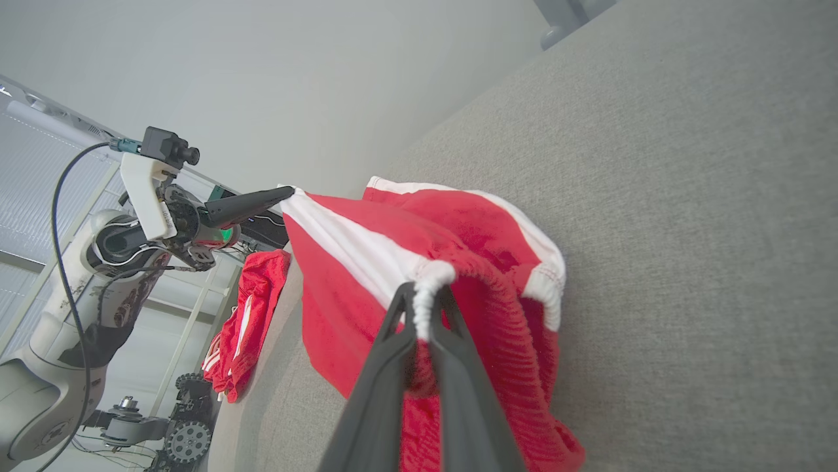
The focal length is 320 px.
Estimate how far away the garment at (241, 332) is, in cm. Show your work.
Actual size: about 21.6 cm
Endpoints: (218, 392), (273, 251)
Apparent size = sqrt((273 - 218)^2 + (392 - 251)^2) = 151 px
Depth = focal length * actual size / apparent size = 320 * 21.6 / 151 = 45.8 cm
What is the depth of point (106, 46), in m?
0.63
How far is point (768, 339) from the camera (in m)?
0.10
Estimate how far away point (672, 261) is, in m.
0.13
